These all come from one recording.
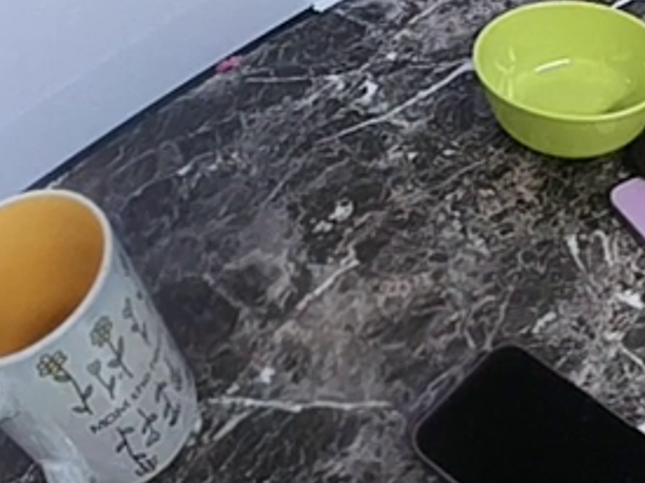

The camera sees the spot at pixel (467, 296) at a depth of 39.7 cm.
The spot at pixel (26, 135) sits 52.1 cm from the camera.
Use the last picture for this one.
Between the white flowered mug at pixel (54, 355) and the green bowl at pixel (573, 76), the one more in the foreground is the white flowered mug.
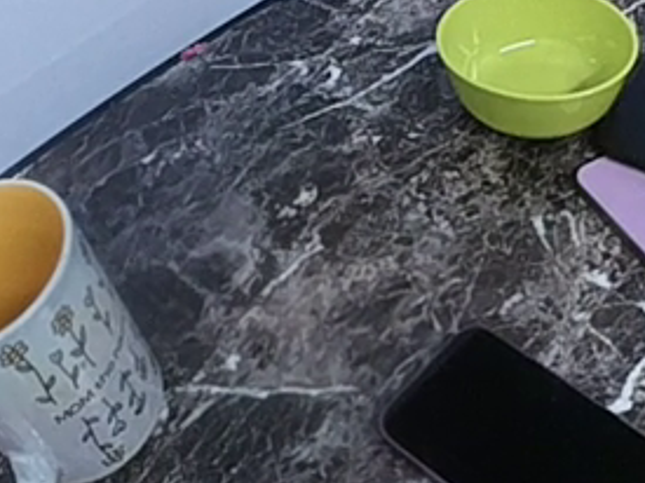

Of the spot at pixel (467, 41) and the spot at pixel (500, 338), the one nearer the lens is the spot at pixel (500, 338).
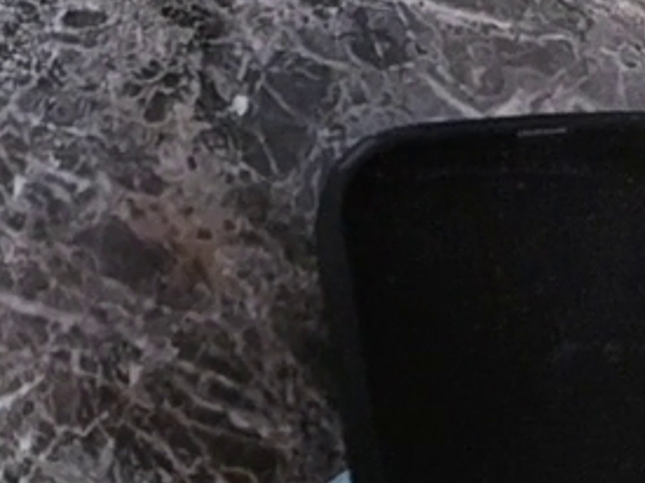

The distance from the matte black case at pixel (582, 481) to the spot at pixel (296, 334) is 5.0 cm.
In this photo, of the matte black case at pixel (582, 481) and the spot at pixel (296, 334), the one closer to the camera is the matte black case at pixel (582, 481).
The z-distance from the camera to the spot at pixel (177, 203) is 13.2 cm.
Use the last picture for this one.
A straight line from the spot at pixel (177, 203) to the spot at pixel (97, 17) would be 3.9 cm long.
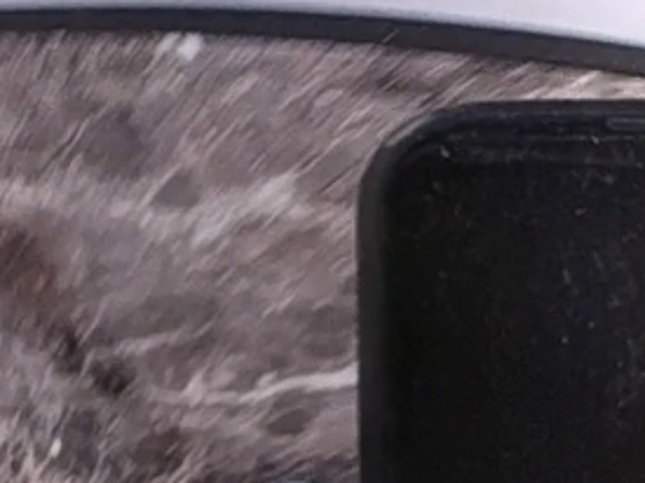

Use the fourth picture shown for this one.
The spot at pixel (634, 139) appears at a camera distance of 9.7 cm.
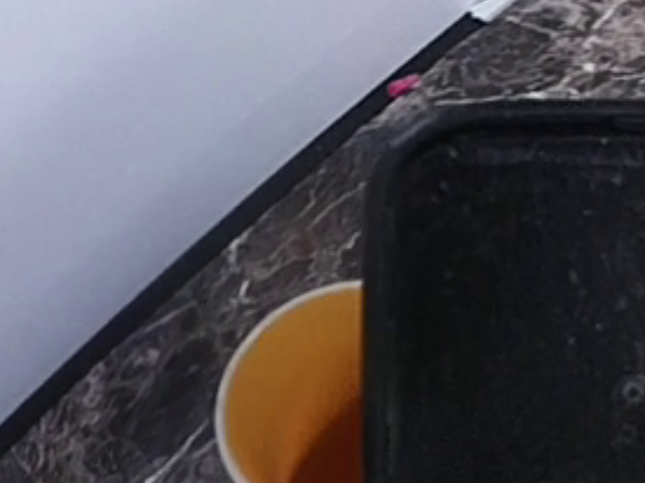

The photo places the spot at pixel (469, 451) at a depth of 9.4 cm.
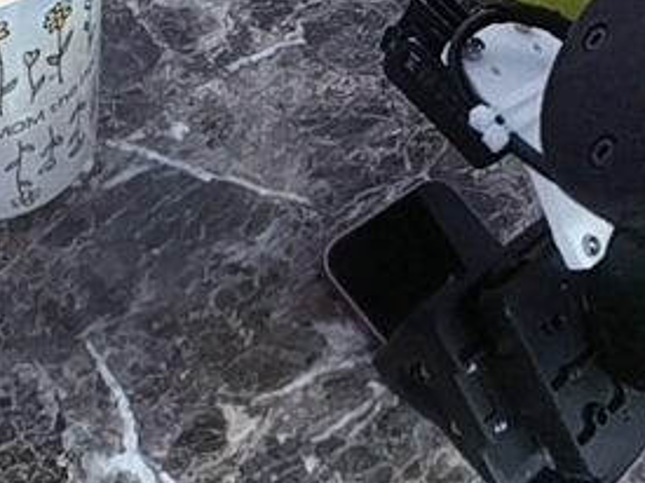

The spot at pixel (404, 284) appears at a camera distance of 31.8 cm.
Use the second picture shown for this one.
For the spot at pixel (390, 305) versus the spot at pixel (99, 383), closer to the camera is the spot at pixel (99, 383).
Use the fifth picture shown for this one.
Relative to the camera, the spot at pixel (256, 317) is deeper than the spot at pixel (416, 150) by 32.1 cm.
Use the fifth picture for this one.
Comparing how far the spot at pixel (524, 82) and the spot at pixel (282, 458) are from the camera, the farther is the spot at pixel (524, 82).
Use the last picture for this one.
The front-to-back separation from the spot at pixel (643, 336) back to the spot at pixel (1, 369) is 6.7 cm.
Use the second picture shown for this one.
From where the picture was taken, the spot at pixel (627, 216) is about 39.3 cm away.
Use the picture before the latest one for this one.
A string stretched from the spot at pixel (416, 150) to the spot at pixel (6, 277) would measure 35.3 cm.
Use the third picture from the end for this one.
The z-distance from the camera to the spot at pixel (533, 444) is 9.5 cm.
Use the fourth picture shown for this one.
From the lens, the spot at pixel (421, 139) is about 10.3 cm away.
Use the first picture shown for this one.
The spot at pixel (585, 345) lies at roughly 36.6 cm from the camera.
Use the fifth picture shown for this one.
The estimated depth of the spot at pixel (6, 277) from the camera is 40.3 cm.
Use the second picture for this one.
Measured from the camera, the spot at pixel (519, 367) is 34.4 cm away.
